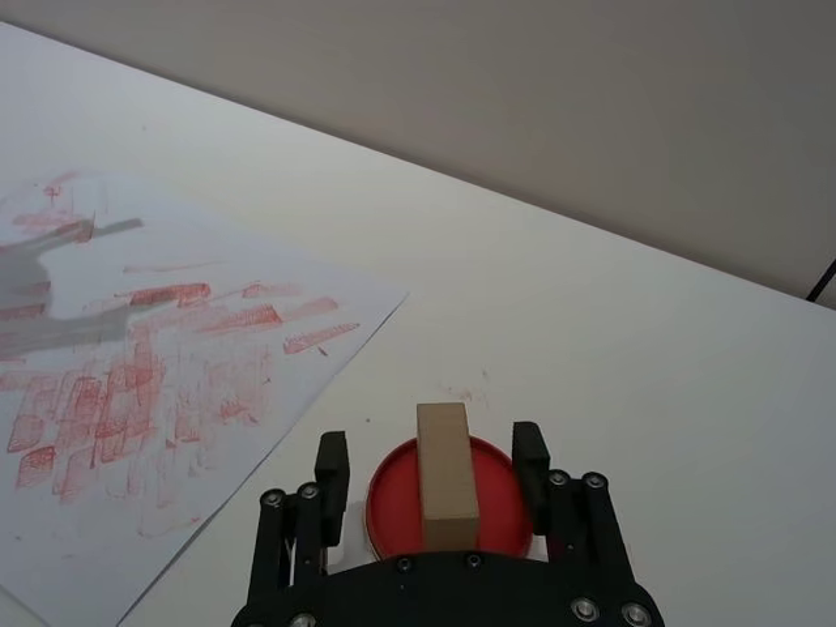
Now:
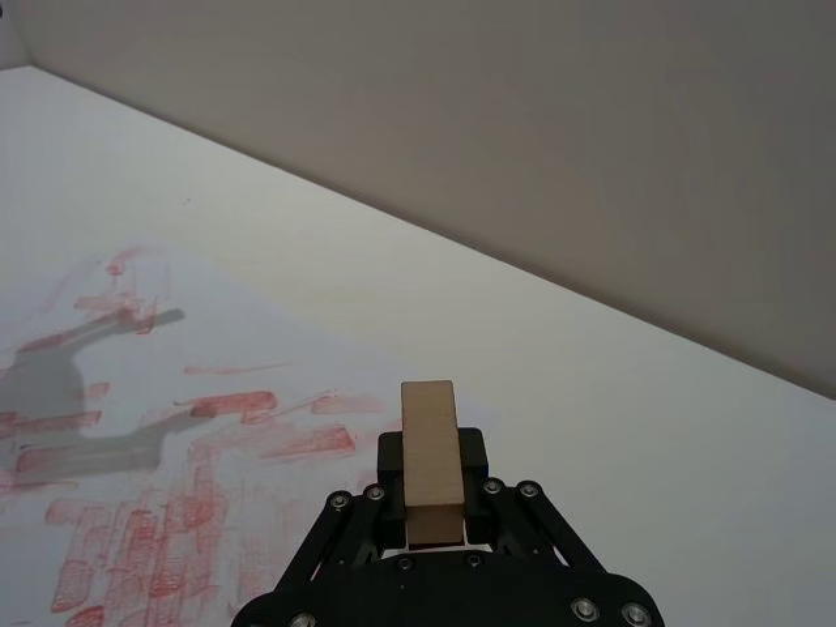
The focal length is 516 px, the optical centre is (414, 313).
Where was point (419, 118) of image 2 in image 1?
[340, 37]
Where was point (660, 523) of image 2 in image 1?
[547, 365]
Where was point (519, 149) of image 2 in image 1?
[430, 60]
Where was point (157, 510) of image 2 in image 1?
[101, 376]
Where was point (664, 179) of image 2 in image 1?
[555, 76]
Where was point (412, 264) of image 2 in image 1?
[340, 177]
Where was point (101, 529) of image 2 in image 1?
[49, 392]
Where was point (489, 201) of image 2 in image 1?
[410, 116]
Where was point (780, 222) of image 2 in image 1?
[652, 106]
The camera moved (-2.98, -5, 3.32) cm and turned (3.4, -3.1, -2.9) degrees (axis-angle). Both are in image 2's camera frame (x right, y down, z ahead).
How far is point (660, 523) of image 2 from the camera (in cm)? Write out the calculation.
Match in image 1: (547, 365)
Lens distortion: small
With the camera's turn undone = (547, 365) rotated by (-3.4, 3.1, 2.9) degrees = (575, 405)
Parallax in y = 405 − 523 = -118 px
Pixels from centre = 405 − 313 = 92 px
Depth = (focal length × move down − pixels from centre × move ahead) ÷ parallax = (516 × (-5) − 92 × 3.32) ÷ (-118) = (-2580 − 305.44) ÷ (-118) = -2885.44 ÷ (-118) = 24.5 cm
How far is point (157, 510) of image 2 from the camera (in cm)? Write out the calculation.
Match in image 1: (101, 376)
Lens distortion: small
With the camera's turn undone = (101, 376) rotated by (-3.4, 3.1, 2.9) degrees = (132, 390)
Parallax in y = 390 − 510 = -120 px
Pixels from centre = 390 − 313 = 77 px
Depth = (focal length × move down − pixels from centre × move ahead) ÷ parallax = (516 × (-5) − 77 × 3.32) ÷ (-120) = (-2580 − 255.64) ÷ (-120) = -2835.64 ÷ (-120) = 23.6 cm
